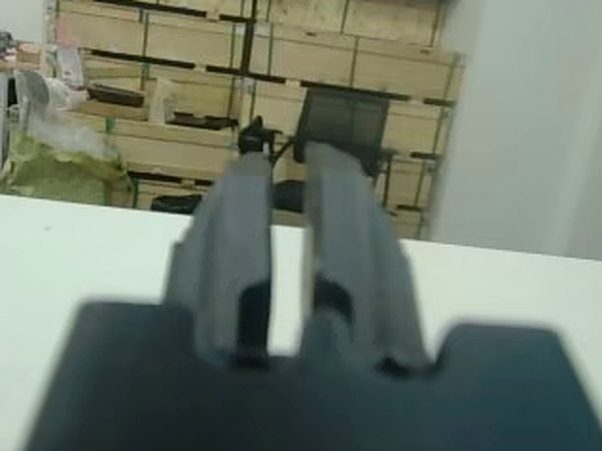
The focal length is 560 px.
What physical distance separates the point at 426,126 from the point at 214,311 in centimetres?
274.3

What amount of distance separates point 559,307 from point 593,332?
0.170 ft

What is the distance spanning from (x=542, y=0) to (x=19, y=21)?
3.596 m

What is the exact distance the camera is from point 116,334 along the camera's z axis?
2.39 inches

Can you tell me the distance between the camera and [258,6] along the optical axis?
2.705m

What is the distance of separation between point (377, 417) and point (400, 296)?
25mm

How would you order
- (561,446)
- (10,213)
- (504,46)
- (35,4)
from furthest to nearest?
1. (35,4)
2. (504,46)
3. (10,213)
4. (561,446)

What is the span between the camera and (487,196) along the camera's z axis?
263.7 centimetres

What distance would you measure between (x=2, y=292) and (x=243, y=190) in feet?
1.272

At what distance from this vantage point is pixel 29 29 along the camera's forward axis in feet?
13.341

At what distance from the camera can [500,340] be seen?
0.214 feet

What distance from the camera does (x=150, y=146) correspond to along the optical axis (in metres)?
2.765

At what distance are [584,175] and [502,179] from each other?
339 mm

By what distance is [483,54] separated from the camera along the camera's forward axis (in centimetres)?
244.4

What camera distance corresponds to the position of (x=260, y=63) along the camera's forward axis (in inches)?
108.17

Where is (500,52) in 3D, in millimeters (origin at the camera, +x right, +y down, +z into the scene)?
(872, -758, 2442)

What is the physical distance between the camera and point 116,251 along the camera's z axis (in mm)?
535

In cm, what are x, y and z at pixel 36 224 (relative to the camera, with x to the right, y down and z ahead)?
(-27.3, -0.1, 57.0)

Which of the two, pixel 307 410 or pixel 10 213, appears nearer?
pixel 307 410

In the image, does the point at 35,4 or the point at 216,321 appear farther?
the point at 35,4

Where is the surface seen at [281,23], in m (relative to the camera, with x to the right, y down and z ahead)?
(-0.099, -0.996, 2.722)

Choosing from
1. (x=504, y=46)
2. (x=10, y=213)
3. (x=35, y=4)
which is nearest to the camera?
(x=10, y=213)
